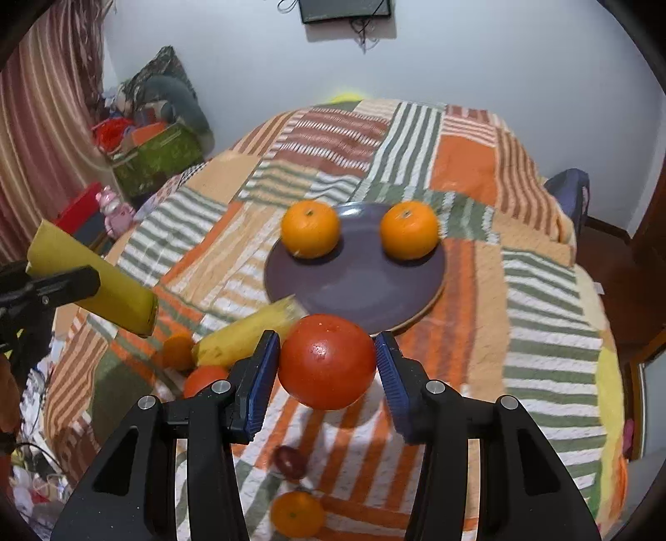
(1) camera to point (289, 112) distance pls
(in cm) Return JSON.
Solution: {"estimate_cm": 48.9}
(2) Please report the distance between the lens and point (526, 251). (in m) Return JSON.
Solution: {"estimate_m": 0.241}
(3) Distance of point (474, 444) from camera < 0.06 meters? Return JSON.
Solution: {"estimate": false}
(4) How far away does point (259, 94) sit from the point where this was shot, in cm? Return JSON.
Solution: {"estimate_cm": 109.8}
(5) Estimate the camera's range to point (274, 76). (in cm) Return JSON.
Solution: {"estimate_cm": 100.8}
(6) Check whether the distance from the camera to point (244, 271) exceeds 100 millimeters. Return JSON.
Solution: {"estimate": true}
